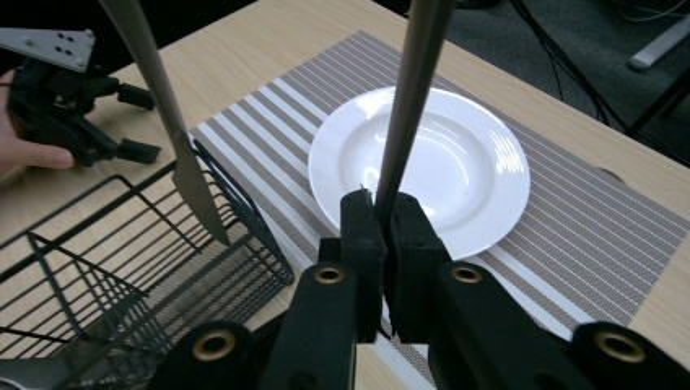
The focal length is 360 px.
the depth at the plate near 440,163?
Around 374 millimetres.

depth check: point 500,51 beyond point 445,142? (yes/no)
Yes.

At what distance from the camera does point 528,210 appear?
Around 350 millimetres.

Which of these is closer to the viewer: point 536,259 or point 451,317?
Point 451,317.

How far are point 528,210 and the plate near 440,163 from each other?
Around 98 millimetres.

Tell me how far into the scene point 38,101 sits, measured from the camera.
Around 323 millimetres.

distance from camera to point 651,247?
Around 325 millimetres.

